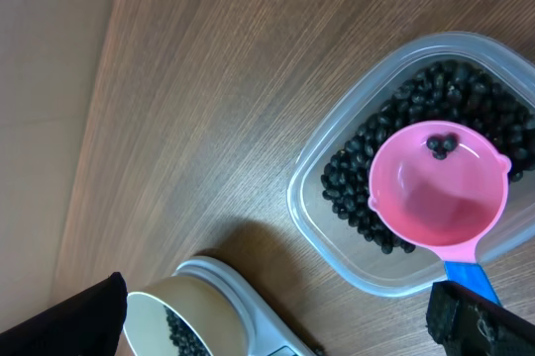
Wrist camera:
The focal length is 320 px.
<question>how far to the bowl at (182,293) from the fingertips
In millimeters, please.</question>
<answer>about 279 mm</answer>
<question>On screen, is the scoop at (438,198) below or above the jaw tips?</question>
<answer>above</answer>
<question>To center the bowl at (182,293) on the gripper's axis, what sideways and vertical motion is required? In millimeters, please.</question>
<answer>106 mm to the left and 181 mm down</answer>
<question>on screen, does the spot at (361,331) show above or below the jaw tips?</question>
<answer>below</answer>
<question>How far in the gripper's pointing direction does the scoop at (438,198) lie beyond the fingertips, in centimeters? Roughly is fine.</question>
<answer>about 11 cm</answer>
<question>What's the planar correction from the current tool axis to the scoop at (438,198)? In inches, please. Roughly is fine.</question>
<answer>4 in to the right and 1 in down</answer>
